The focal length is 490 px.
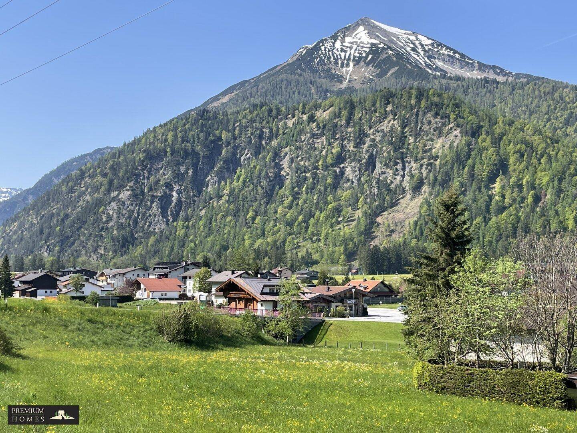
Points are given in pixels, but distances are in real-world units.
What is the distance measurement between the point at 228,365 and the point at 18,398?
48.9 feet

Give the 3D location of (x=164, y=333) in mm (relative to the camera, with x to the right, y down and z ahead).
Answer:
(-11083, 10475, 44219)

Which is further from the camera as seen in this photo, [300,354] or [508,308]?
[300,354]

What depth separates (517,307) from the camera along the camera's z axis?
2795 cm

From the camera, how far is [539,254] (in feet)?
97.6

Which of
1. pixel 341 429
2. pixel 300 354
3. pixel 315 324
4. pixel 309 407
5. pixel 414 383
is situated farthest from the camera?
pixel 315 324

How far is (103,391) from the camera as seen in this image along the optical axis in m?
18.9

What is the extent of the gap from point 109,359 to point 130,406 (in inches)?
501

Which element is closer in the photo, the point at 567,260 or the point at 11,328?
the point at 567,260

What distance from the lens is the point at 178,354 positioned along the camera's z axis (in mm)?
36312

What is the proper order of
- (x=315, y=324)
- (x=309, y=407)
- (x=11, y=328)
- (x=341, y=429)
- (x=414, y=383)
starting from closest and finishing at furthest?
(x=341, y=429)
(x=309, y=407)
(x=414, y=383)
(x=11, y=328)
(x=315, y=324)

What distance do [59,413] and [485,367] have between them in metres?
23.0

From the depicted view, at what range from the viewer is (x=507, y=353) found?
27.6 m

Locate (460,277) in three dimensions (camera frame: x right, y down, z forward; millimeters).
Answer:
(11625, 4091, 33344)

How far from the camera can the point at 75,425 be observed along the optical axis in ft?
46.4

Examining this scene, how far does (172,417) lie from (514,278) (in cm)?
2181

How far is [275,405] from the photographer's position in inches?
768

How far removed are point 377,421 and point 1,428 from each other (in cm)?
1168

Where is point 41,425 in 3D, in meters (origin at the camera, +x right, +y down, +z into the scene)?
(-6.97, 5.90, 13.97)

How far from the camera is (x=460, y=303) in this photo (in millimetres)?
30844

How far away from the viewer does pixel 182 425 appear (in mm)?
15219

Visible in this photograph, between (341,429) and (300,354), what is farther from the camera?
(300,354)

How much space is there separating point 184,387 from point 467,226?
29.6 metres
